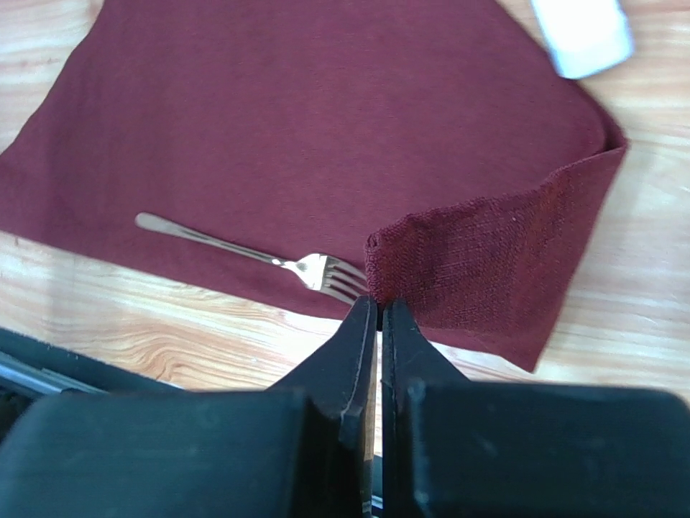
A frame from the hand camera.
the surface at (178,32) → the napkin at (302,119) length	0.13 m
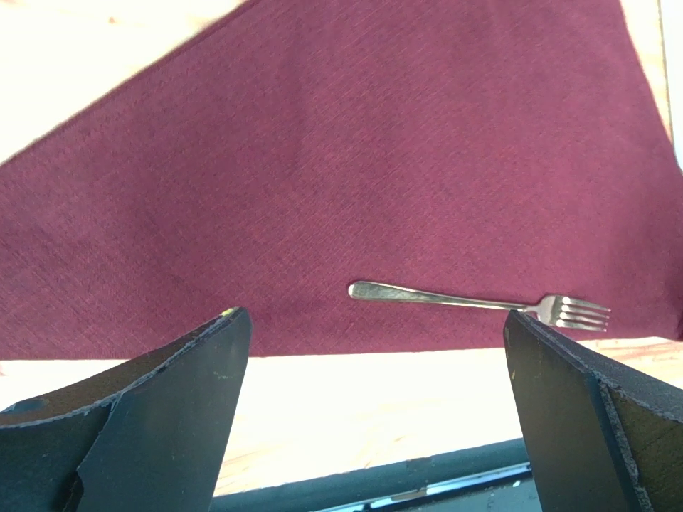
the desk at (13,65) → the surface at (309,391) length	0.22 m
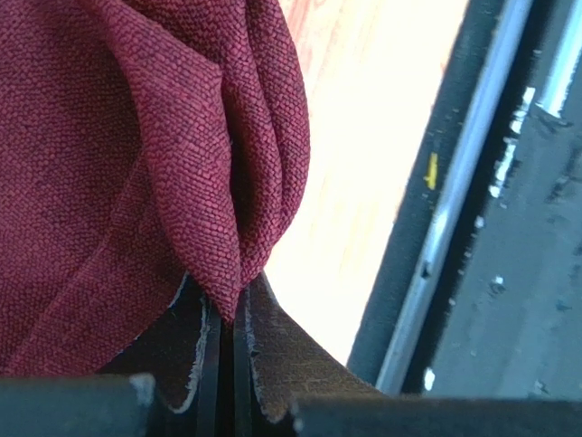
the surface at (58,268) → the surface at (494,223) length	0.16 m
